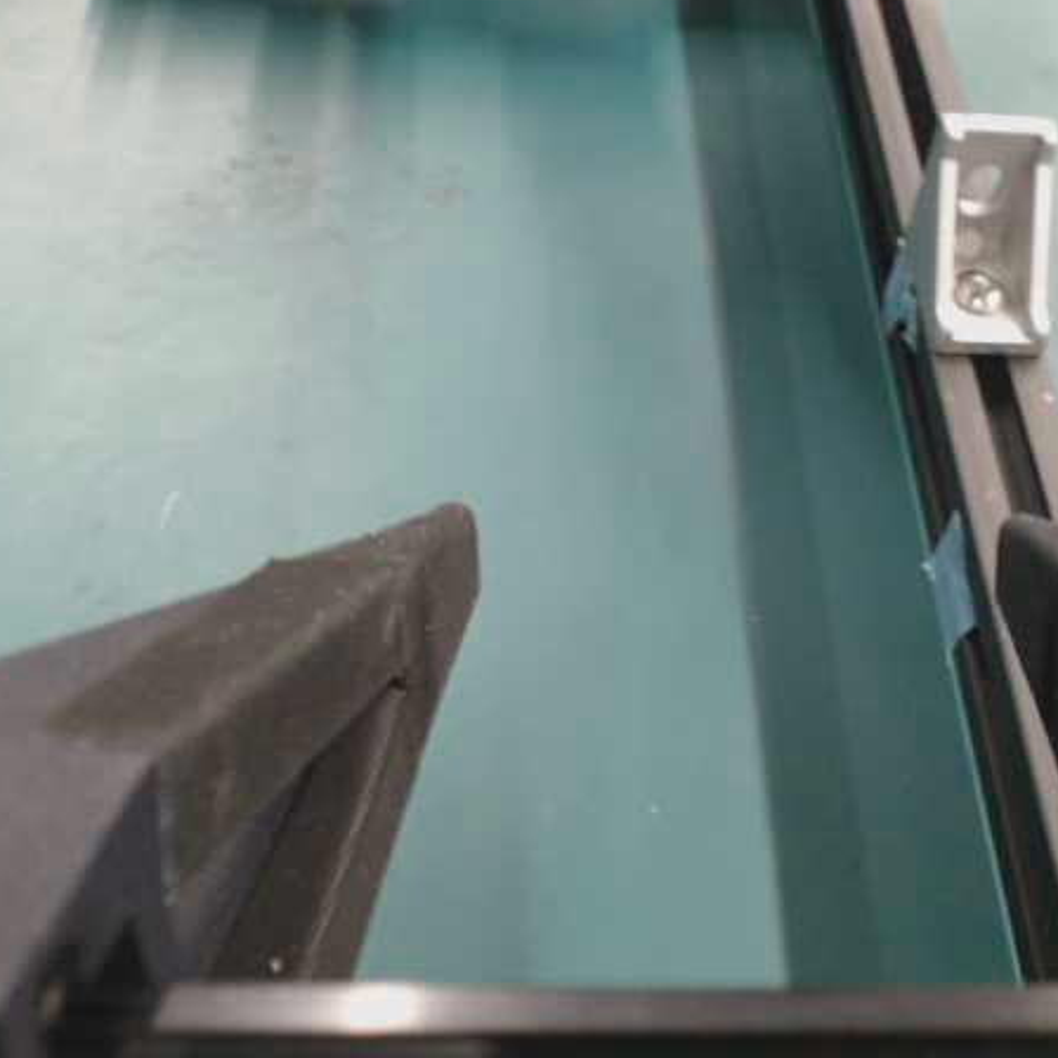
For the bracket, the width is two centimetres.
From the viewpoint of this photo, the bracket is twenty-five centimetres away.
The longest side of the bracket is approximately four centimetres.
